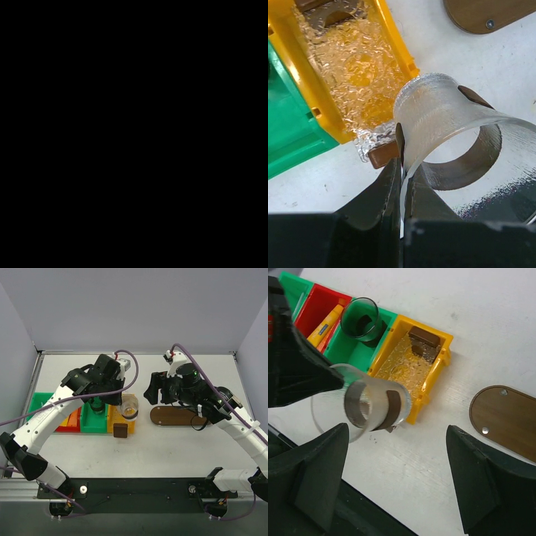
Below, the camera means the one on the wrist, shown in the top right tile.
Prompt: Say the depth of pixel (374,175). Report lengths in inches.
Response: Maybe 16.1 in.

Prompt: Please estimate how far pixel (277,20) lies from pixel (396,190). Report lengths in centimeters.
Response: ~24.8 cm

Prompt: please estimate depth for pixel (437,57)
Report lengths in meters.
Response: Estimated at 0.373 m.

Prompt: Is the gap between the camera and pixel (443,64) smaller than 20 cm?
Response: no

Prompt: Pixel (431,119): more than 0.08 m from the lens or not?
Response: yes

